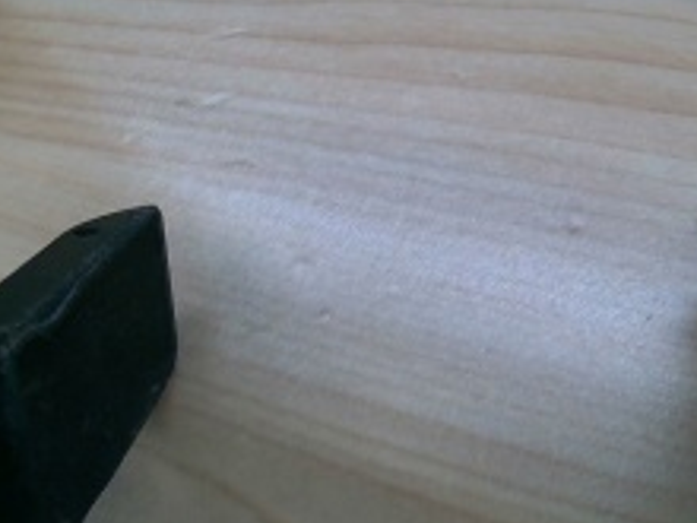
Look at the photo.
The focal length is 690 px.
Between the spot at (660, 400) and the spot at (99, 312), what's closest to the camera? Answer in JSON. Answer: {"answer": "spot at (99, 312)"}
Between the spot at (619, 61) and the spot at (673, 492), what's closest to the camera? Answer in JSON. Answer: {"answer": "spot at (673, 492)"}
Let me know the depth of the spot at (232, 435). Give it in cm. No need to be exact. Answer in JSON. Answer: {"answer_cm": 10}
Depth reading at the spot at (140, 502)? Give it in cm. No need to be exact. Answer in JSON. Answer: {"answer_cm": 10}
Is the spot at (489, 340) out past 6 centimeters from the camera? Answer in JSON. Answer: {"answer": true}
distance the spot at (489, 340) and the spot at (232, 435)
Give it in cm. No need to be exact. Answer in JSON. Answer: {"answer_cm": 4}
